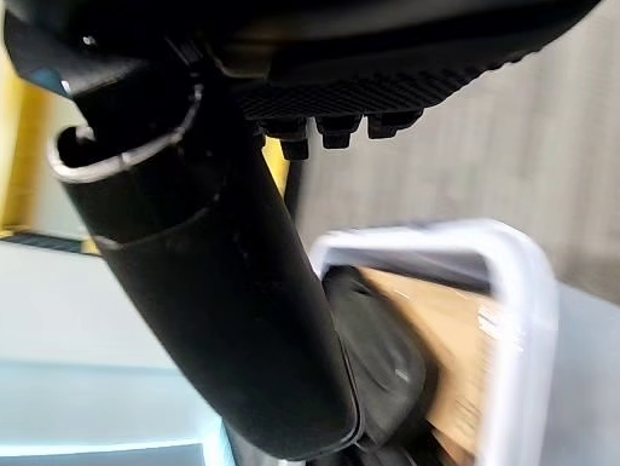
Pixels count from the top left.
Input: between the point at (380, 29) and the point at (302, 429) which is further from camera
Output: the point at (302, 429)
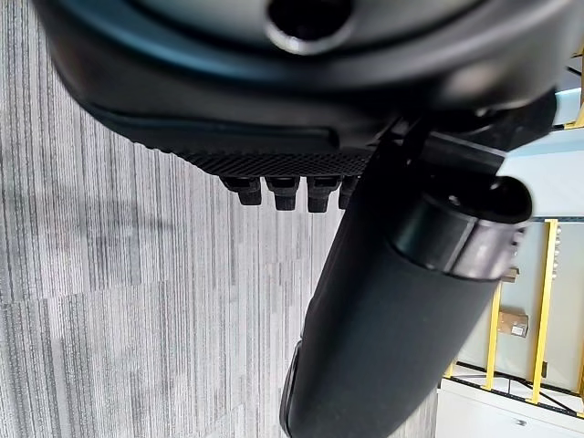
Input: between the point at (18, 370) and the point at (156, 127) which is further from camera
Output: the point at (18, 370)
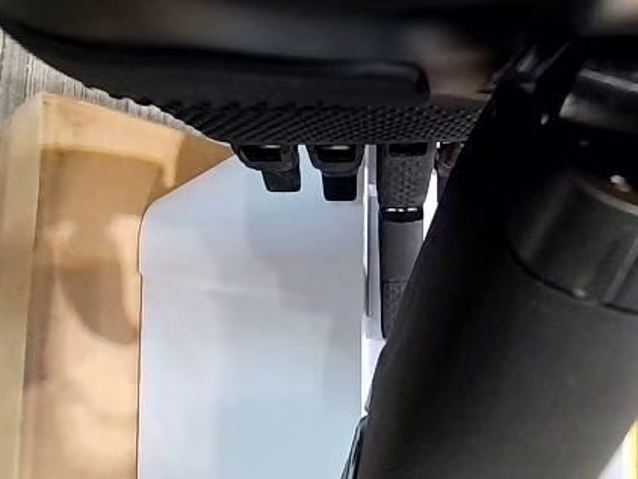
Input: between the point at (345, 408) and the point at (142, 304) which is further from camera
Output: the point at (142, 304)
